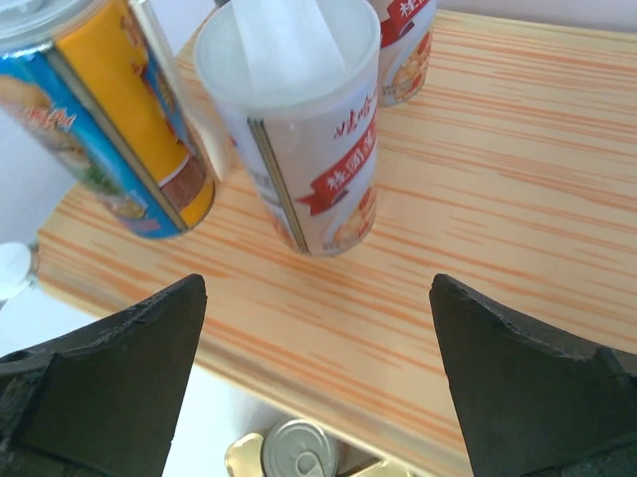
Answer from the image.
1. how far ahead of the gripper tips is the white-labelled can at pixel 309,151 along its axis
3.4 cm
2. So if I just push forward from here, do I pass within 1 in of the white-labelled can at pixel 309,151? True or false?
false
